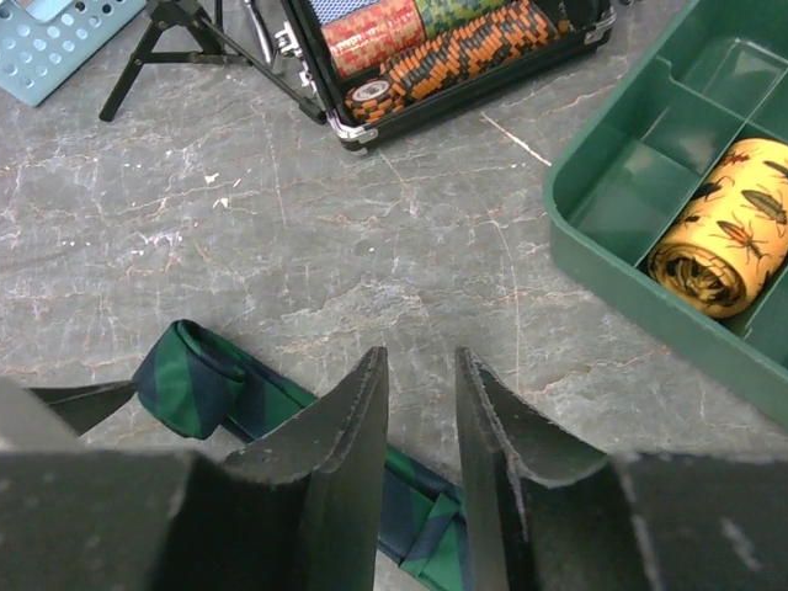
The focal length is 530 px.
Prompt: If the camera had to dodge the dark green-and-navy plaid fabric necktie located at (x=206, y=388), which way should it dodge, left or right?
Response: Right

Prompt: Panning which way, left or right, would be sensible if you want the dark green-and-navy plaid fabric necktie centred in the shot?
Response: Left

